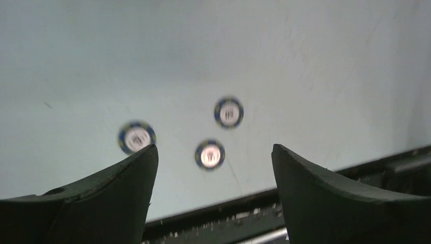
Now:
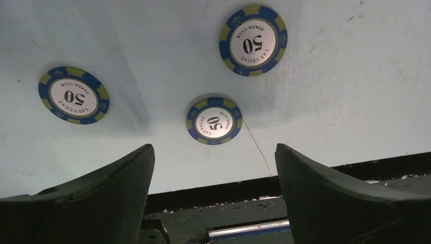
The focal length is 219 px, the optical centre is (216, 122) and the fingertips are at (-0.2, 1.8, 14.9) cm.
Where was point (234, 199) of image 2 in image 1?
[220, 219]
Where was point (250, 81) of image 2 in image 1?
[228, 132]
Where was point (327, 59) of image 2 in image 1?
[261, 122]
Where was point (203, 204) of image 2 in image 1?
[199, 225]
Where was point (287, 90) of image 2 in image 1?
[246, 138]
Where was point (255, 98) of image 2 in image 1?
[231, 142]
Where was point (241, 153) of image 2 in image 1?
[224, 178]
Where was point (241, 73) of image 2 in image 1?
[224, 128]
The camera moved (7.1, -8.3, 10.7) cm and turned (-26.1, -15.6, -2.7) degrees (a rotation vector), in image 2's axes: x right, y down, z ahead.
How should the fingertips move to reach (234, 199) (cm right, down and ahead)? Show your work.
Match in image 1: (220, 219)
Lens distortion: small
With the camera's turn undone = (220, 219) rotated by (26.1, 15.6, 2.7) degrees = (277, 116)
Shift in y = 116 - 199 = -83 px
Pixels from centre = 116 - 122 = -6 px
Depth = (focal length * move down - pixels from centre * move ahead) / shift = (219 * (-8.3) - (-6) * 10.7) / (-83) = (-1817.7 - (-64.2)) / (-83) = -1753.5 / (-83) = 21.1 cm
Right of the camera = (x - centre x) * depth / focal length = (234 - 216) * 21.1 / 219 = 1.7 cm
Down from the camera = (y - centre y) * depth / focal length = (199 - 122) * 21.1 / 219 = 7.4 cm
Offset = (right, down, depth) - fingertips = (1.7, 7.4, 21.1) - (-0.2, 1.8, 14.9) = (1.9, 5.6, 6.2) cm
If I closed now, would that point be between the fingertips? no
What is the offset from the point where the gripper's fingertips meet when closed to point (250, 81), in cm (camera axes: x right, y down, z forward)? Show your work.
Match in image 1: (228, 132)
Lens distortion: small
With the camera's turn undone = (228, 132) rotated by (26.1, 15.6, 2.7) degrees = (298, 26)
Shift in y = 26 - 81 = -55 px
Pixels from centre = 26 - 122 = -96 px
Depth = (focal length * move down - pixels from centre * move ahead) / shift = (219 * (-8.3) - (-96) * 10.7) / (-55) = (-1817.7 - (-1027.2)) / (-55) = -790.5 / (-55) = 14.4 cm
Right of the camera = (x - centre x) * depth / focal length = (250 - 216) * 14.4 / 219 = 2.2 cm
Down from the camera = (y - centre y) * depth / focal length = (81 - 122) * 14.4 / 219 = -2.7 cm
Offset = (right, down, depth) - fingertips = (2.2, -2.7, 14.4) - (-0.2, 1.8, 14.9) = (2.4, -4.5, -0.5) cm
If I closed now, would that point be between the fingertips? no
